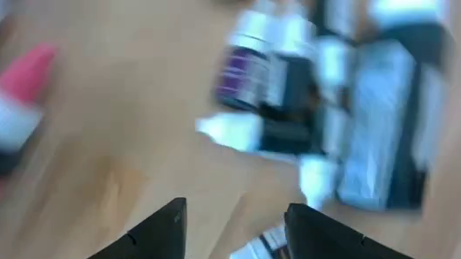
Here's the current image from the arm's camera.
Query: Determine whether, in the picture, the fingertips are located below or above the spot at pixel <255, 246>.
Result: above
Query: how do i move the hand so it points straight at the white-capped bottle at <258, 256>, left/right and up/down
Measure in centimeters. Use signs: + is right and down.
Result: 1.2, 3.2
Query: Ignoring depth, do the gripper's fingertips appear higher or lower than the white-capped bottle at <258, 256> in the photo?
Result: higher
